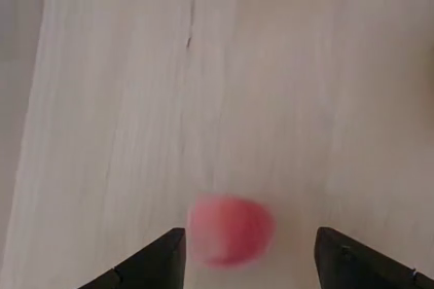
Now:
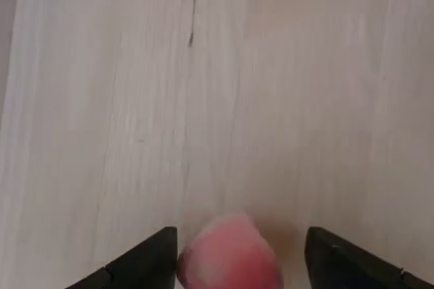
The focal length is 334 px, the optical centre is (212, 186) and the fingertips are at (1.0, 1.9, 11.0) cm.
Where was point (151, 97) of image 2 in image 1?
[154, 92]
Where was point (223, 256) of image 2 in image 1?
[212, 227]
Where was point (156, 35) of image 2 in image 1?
[160, 38]
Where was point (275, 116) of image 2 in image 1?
[254, 111]
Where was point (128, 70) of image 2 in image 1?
[135, 68]
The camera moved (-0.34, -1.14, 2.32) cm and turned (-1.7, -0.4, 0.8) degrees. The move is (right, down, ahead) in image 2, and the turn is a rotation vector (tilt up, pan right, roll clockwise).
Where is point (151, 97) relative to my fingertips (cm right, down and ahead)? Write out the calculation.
In image 1: (154, 92)
Lens distortion: small, but the parallax is too slight for a reliable depth
Estimated depth: about 12.3 cm
Right of the camera = (x - centre x) * depth / focal length = (151 - 212) * 12.3 / 334 = -2.2 cm
Down from the camera = (y - centre y) * depth / focal length = (97 - 186) * 12.3 / 334 = -3.3 cm
Offset = (right, down, depth) - fingertips = (-2.2, -3.3, 12.3) - (1.0, 1.9, 11.0) = (-3.2, -5.2, 1.3) cm
Would the fingertips close on that exact spot? no
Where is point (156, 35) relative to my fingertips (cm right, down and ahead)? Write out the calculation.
In image 1: (160, 38)
Lens distortion: small
Without the rotation = (160, 38) rotated by (1.7, 0.4, -0.8) degrees = (160, 27)
Disparity in y = 27 - 35 = -8 px, too small to triangulate
Estimated depth: about 12.3 cm
Right of the camera = (x - centre x) * depth / focal length = (156 - 212) * 12.3 / 334 = -2.1 cm
Down from the camera = (y - centre y) * depth / focal length = (35 - 186) * 12.3 / 334 = -5.6 cm
Offset = (right, down, depth) - fingertips = (-2.1, -5.6, 12.3) - (1.0, 1.9, 11.0) = (-3.1, -7.5, 1.3) cm
Would the fingertips close on that exact spot? no
